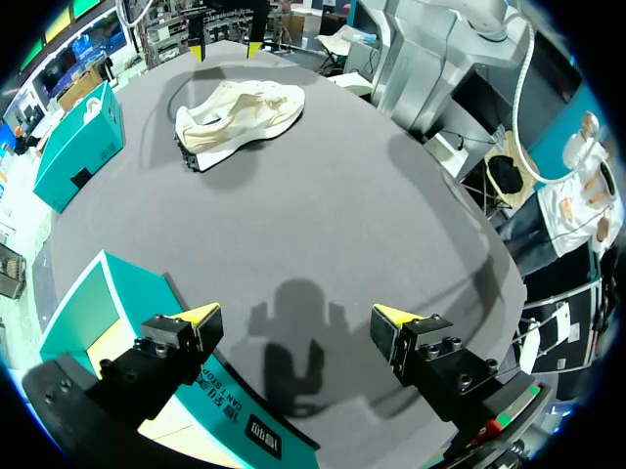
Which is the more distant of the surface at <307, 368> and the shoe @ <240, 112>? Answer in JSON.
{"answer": "shoe @ <240, 112>"}
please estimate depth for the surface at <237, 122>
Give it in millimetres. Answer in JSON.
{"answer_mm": 302}
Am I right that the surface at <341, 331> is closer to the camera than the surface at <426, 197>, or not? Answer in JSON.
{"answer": true}
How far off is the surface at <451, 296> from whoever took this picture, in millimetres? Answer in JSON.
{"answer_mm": 304}
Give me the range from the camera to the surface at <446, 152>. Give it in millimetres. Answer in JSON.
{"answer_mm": 785}
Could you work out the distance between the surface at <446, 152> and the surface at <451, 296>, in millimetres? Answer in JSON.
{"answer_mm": 816}
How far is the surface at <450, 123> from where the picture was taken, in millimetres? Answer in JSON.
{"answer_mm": 820}
